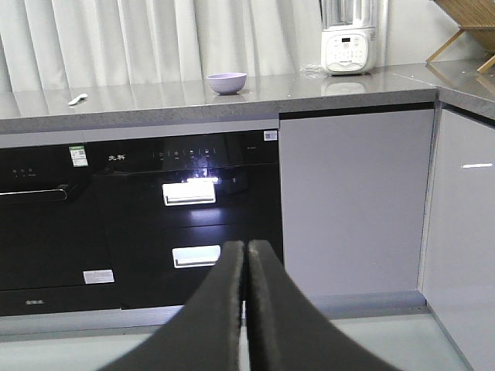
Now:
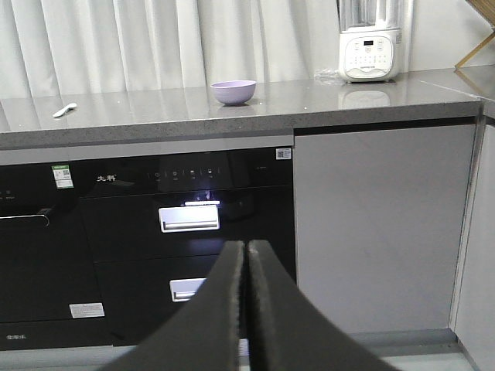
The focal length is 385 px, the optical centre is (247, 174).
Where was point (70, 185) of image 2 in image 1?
[85, 163]
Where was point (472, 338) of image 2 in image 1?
[435, 295]
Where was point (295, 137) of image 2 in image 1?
[280, 120]
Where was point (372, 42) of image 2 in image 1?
[349, 39]
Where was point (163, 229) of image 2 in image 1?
[166, 203]
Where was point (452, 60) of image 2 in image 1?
[423, 56]
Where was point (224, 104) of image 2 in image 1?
[219, 94]
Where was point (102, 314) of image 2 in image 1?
[112, 280]
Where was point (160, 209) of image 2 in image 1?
[163, 185]
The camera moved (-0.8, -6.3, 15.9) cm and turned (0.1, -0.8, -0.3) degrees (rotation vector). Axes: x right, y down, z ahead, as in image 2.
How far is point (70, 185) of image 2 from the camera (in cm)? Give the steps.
Same point in image 1: (85, 163)
Lens distortion: small
Corrected for the turn = (85, 163) rotated by (-0.1, 0.8, 0.3) degrees = (91, 163)
Parallax in y = 163 - 185 = -22 px
Pixels from centre = 163 - 174 = -11 px
Depth = (focal length * move down - pixels from centre * move ahead) / parallax = (385 * (-6.3) - (-11) * 15.9) / (-22) = (-2425.5 - (-174.9)) / (-22) = -2250.6 / (-22) = 102.3 cm
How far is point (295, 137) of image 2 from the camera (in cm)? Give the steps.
Same point in image 1: (280, 120)
Lens distortion: small
Corrected for the turn = (280, 120) rotated by (-0.1, 0.8, 0.3) degrees = (286, 121)
Parallax in y = 121 - 137 = -16 px
Pixels from centre = 121 - 174 = -53 px
Depth = (focal length * move down - pixels from centre * move ahead) / parallax = (385 * (-6.3) - (-53) * 15.9) / (-16) = (-2425.5 - (-842.7)) / (-16) = -1582.8 / (-16) = 98.9 cm
